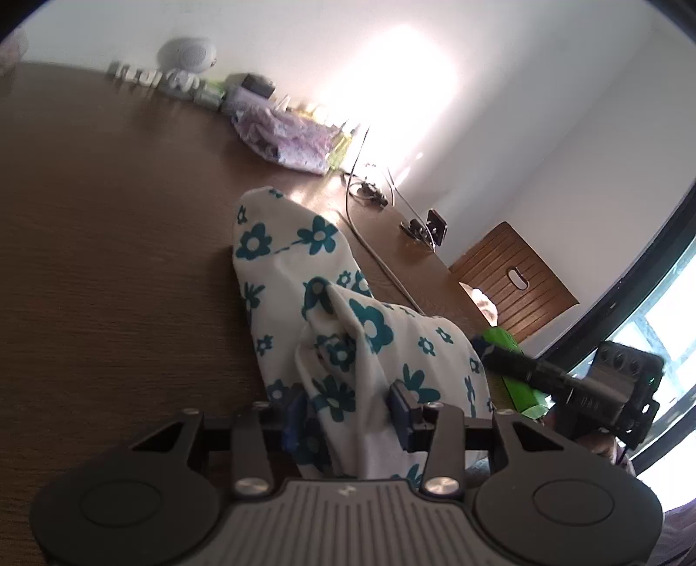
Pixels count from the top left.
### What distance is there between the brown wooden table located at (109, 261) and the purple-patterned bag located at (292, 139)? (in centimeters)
37 centimeters

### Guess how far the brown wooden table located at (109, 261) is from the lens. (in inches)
6 inches

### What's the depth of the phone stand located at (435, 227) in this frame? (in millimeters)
669 millimeters

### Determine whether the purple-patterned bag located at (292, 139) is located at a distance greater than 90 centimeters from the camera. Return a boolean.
false

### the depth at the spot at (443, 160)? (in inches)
36 inches

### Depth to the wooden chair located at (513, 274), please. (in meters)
0.92 meters

